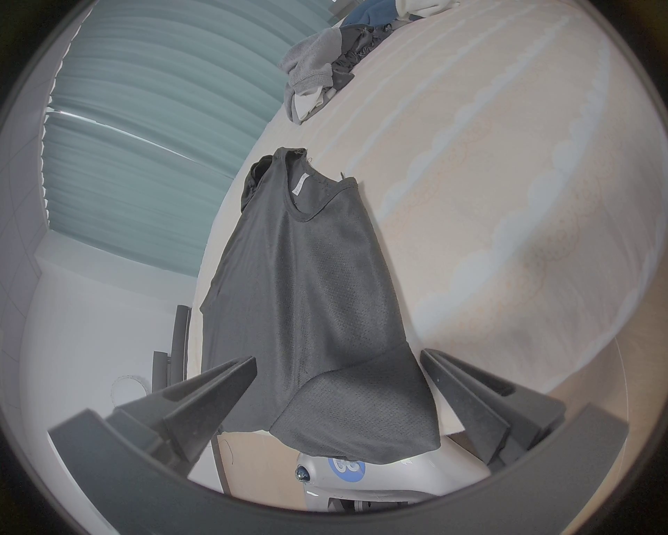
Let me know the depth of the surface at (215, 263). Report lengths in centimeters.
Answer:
59.0
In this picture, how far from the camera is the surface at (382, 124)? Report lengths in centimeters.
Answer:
15.1
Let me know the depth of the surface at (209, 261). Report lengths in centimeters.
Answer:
77.0
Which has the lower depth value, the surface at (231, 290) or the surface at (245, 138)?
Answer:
surface at (231, 290)
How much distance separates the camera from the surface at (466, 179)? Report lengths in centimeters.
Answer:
8.4
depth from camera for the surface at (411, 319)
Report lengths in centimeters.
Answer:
9.3
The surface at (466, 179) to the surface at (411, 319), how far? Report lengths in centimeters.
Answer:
8.8
